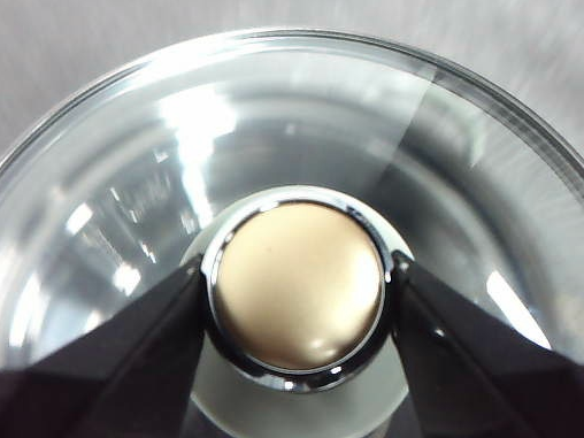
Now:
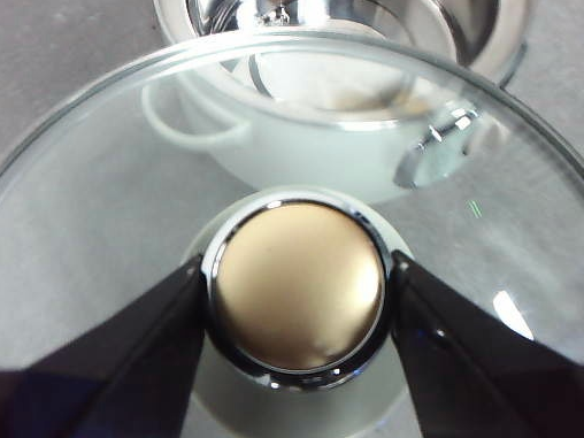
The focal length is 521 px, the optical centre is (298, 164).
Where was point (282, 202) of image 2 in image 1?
moved
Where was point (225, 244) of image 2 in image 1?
moved
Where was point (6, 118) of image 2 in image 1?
out of view
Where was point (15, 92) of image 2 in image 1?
out of view
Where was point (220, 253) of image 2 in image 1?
moved
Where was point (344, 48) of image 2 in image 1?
moved
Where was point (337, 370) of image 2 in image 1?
moved
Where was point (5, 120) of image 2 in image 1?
out of view
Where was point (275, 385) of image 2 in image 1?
moved
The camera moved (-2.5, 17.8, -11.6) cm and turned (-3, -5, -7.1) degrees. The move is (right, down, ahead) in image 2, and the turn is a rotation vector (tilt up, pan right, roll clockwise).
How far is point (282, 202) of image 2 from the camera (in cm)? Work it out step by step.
In image 1: it moved, so can't triangulate
Estimated depth ≈ 11.6 cm
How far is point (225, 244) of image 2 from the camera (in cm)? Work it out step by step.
In image 1: it moved, so can't triangulate
Estimated depth ≈ 11.3 cm
